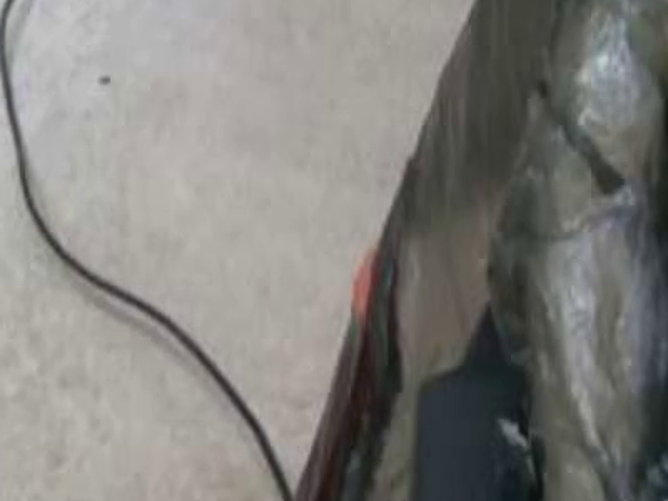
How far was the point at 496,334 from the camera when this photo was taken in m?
0.124

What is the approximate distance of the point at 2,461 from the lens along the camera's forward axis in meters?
0.633

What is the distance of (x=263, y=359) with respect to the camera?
61.1cm

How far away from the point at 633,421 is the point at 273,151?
2.078 feet

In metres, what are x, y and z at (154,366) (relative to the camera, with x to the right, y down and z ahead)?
(-0.131, 0.067, 0.638)

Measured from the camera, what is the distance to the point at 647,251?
4.23 inches

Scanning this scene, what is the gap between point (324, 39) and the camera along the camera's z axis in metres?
0.776

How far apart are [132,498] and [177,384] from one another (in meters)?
0.072

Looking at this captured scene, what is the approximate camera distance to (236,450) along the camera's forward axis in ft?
1.895

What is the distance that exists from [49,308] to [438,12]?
1.250ft

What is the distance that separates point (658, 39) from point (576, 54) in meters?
0.012

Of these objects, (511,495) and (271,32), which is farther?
(271,32)

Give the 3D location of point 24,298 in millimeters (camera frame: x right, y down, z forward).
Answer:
(-251, 31, 715)

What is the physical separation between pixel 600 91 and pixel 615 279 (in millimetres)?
23

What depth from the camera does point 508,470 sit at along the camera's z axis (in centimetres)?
10.7

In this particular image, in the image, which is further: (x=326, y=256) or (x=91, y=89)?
(x=91, y=89)

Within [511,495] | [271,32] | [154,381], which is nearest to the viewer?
[511,495]

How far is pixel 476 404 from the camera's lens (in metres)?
0.117

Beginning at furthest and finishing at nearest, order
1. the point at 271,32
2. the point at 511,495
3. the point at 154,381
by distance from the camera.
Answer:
the point at 271,32, the point at 154,381, the point at 511,495

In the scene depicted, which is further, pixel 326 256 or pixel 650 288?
pixel 326 256

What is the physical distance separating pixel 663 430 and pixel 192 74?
735 mm

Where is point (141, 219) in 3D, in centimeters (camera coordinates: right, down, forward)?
(-15.7, -1.7, 72.3)

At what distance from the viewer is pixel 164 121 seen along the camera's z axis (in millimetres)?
780
